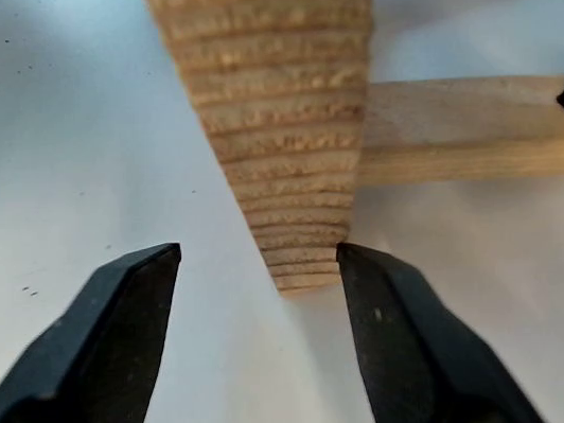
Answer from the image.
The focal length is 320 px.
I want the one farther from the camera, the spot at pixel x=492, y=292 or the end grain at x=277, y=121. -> spot at pixel x=492, y=292
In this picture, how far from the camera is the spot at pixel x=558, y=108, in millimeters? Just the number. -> 114
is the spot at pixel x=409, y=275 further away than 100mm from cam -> no
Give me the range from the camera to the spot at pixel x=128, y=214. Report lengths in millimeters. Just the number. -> 140
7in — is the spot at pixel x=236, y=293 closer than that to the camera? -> yes
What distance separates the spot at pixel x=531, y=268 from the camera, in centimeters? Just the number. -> 11.5
